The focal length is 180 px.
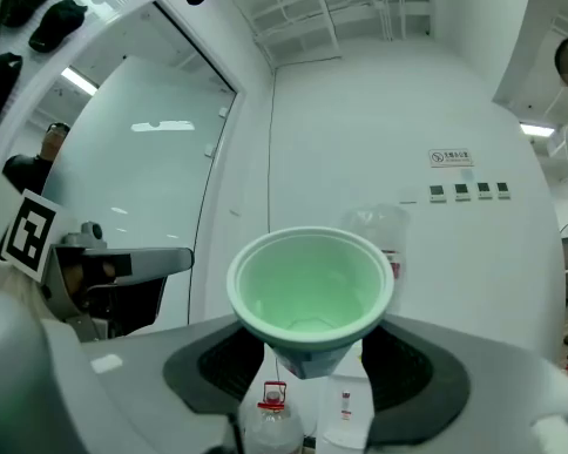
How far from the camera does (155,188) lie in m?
0.792

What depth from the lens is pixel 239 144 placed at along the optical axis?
47.78 inches

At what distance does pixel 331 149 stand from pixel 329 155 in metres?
0.048

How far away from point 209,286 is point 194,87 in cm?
123.7

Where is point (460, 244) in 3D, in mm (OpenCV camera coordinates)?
(837, 93, 598)

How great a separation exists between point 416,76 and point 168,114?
176.1cm

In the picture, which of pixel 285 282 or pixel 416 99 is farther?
pixel 416 99

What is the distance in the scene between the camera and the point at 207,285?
3.050 feet

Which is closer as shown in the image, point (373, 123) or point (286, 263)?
point (286, 263)

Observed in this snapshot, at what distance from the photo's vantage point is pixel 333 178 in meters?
0.978

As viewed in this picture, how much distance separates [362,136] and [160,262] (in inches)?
46.27

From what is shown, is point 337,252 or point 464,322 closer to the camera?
point 337,252

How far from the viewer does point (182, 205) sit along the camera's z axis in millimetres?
907

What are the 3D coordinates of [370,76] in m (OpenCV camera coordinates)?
(0.659, -1.239, 1.063)

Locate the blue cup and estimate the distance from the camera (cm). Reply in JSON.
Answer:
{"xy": [309, 282], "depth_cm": 9.8}

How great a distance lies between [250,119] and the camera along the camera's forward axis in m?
1.306

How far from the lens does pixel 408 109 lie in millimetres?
863

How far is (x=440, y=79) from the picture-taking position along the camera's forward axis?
788mm
